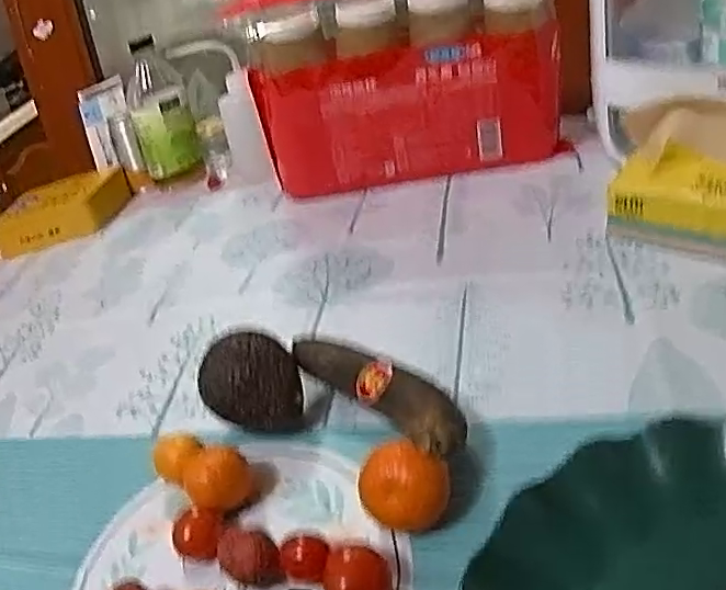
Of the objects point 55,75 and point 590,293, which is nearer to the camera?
point 590,293

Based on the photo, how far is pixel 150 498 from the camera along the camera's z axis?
390 millimetres

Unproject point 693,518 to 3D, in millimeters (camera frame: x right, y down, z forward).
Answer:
(156, 104, 278)

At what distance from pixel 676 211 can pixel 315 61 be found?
0.34m

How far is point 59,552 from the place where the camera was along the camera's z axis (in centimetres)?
37.1

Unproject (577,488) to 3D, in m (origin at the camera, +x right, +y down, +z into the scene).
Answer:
(0.101, 0.091, 0.296)

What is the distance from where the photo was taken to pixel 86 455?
1.445ft

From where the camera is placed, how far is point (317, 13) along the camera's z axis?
1.901 feet

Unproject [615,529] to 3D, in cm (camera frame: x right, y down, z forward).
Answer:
(11.7, 10.9, 28.4)

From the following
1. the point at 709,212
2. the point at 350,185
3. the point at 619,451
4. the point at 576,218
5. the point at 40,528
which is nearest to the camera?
the point at 619,451

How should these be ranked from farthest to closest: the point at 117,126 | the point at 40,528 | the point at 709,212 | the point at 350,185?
the point at 117,126
the point at 350,185
the point at 709,212
the point at 40,528

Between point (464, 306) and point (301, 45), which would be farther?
point (301, 45)

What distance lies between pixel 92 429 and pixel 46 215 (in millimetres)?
424

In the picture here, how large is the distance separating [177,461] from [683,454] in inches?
11.06

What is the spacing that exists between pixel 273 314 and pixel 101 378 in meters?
0.15

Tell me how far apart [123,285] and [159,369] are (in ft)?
0.56

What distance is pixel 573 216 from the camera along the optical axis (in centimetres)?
55.3

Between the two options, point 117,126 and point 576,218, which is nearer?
point 576,218

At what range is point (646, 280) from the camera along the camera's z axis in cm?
45.5

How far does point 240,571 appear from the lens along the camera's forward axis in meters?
0.30

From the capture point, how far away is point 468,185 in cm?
63.9

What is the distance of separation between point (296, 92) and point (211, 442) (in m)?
0.34

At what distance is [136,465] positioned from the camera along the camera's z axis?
0.42 meters
